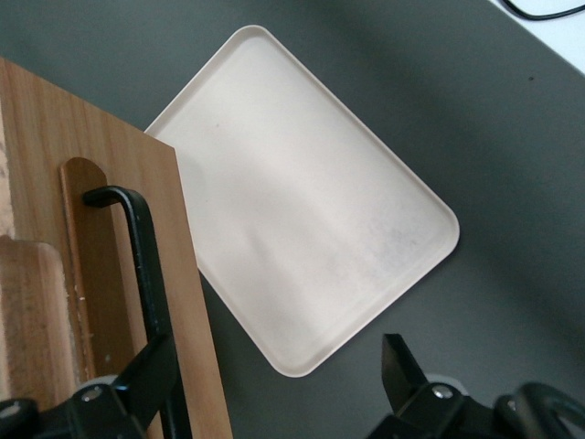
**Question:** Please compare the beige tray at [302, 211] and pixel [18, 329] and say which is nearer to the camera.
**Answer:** Pixel [18, 329]

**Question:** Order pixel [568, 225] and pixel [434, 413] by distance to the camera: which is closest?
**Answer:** Pixel [434, 413]

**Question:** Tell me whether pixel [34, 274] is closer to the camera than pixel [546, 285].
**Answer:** Yes

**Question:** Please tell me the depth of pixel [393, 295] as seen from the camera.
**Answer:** 0.389 meters

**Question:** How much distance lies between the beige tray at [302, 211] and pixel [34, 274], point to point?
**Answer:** 0.302 meters

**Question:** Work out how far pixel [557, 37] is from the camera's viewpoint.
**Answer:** 0.365 meters

